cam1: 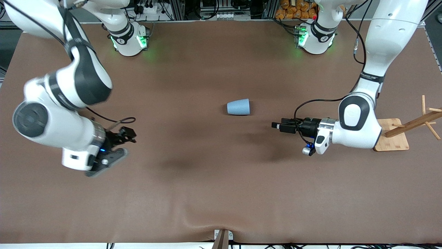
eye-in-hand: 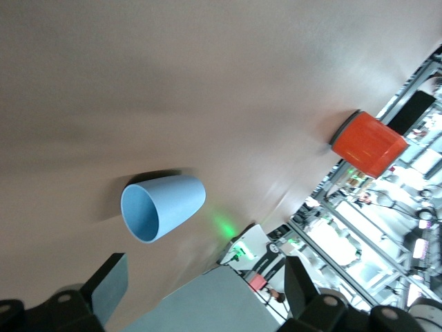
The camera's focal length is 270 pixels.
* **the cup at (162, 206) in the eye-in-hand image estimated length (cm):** 12.2
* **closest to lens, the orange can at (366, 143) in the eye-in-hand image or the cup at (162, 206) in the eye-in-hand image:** cup
